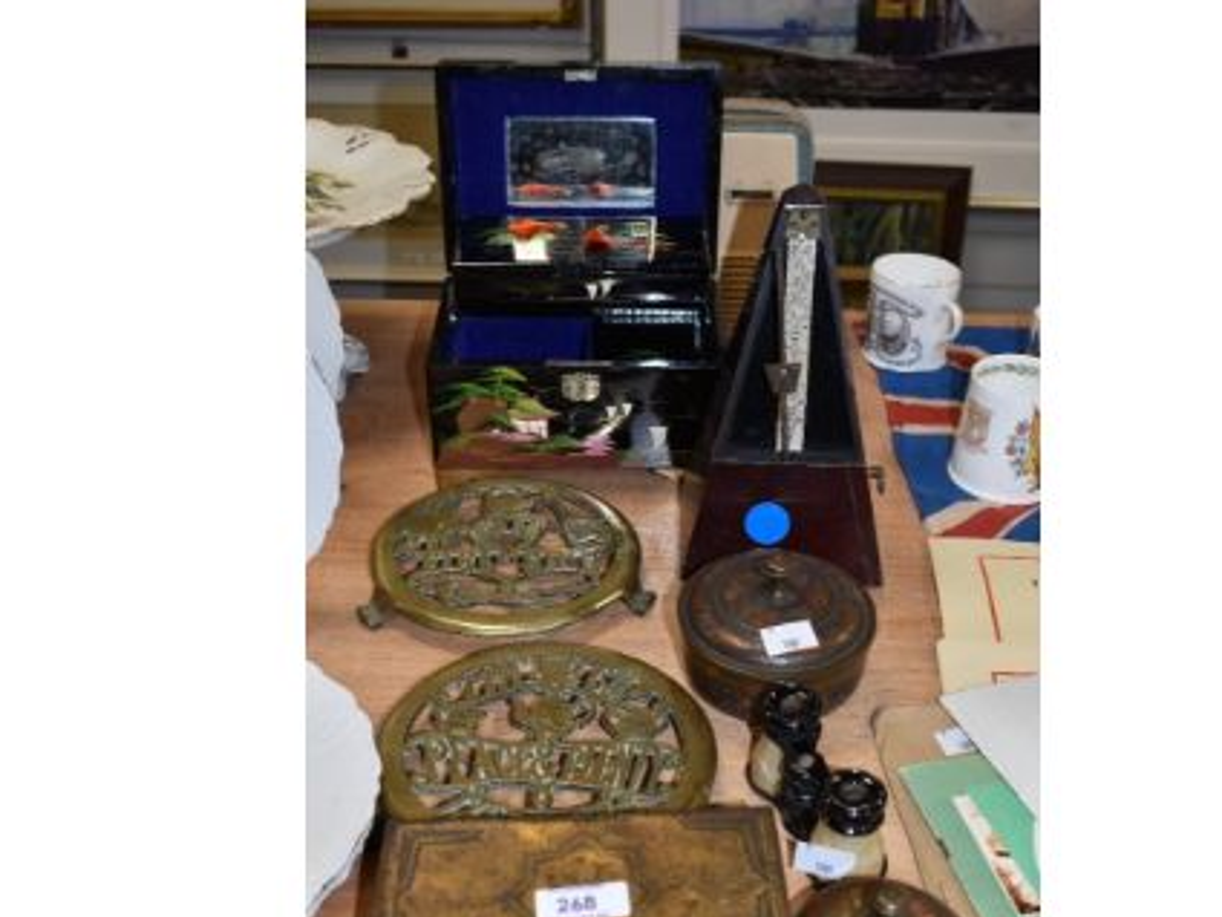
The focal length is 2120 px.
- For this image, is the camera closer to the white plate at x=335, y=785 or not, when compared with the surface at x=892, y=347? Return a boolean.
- True
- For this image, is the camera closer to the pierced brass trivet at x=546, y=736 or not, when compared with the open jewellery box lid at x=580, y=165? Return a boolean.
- True
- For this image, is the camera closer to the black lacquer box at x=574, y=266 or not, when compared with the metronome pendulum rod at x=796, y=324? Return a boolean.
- False
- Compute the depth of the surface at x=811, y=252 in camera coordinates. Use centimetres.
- Around 114.6 cm
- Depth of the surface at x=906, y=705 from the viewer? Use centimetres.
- Around 111.7 cm
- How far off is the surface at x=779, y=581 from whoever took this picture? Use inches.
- Around 43.4 in
